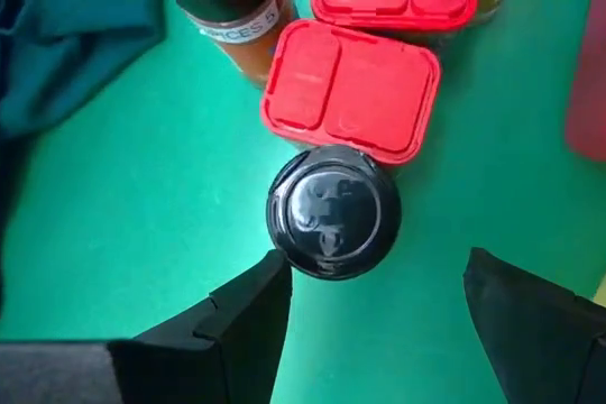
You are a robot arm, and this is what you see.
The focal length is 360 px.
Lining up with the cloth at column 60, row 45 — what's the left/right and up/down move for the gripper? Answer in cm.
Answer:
18.2 centimetres to the left and 7.2 centimetres up.
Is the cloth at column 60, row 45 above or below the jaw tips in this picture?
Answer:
Above.
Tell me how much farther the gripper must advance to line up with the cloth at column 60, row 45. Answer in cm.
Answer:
13.9 centimetres.
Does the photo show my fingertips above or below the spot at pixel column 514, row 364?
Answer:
Above.
